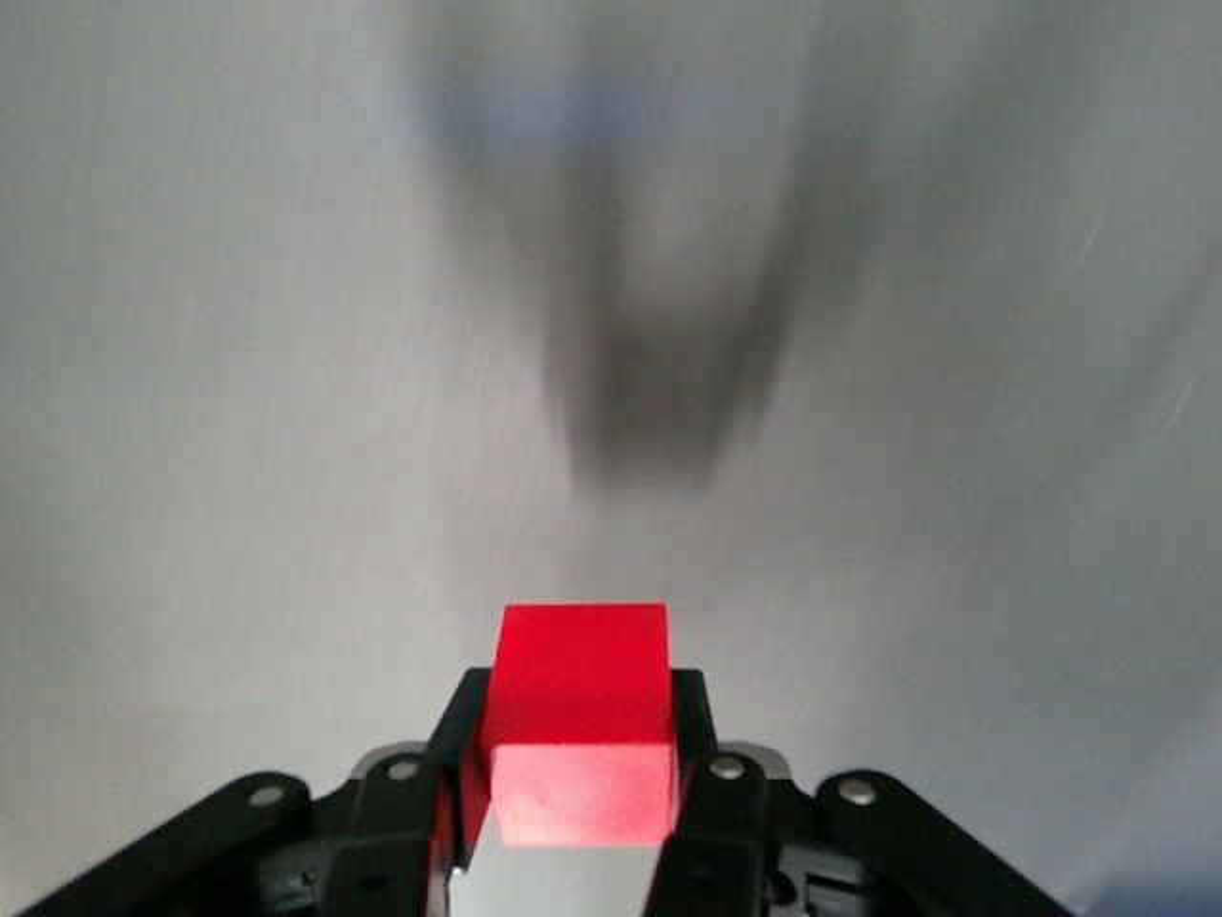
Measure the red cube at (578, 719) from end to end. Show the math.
Physical span ≈ 4.5 cm
Edges: (578, 606), (578, 845)
Span in the image = 845 - 606 = 239 px
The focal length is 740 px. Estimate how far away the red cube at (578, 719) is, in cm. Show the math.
Distance from the camera = focal length × physical span / span in the image = 740 × 4.5 / 239 = 13.9 cm
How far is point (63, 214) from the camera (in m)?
0.156
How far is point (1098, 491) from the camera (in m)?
0.200
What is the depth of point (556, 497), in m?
0.199
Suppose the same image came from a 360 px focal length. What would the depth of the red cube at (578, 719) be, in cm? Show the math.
Distance from the camera = focal length × physical span / span in the image = 360 × 4.5 / 239 = 6.8 cm
